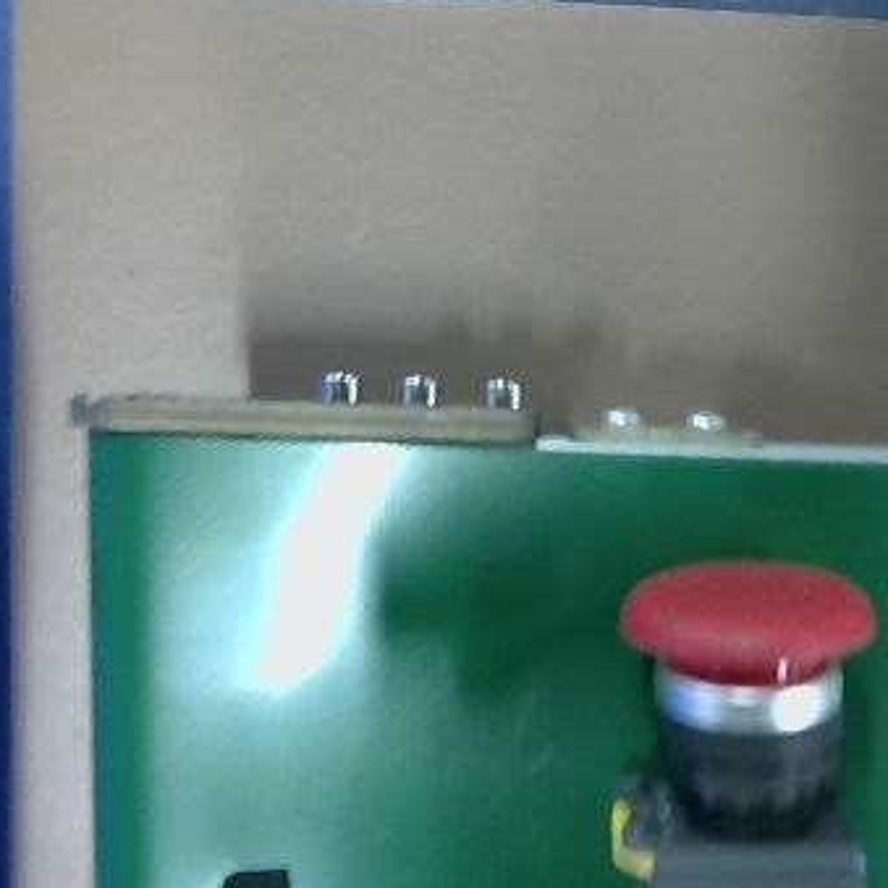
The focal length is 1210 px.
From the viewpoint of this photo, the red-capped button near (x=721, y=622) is 20.4 centimeters away.
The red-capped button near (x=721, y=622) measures 2.1 centimeters across.
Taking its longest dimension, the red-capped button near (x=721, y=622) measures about 4.3 centimeters.
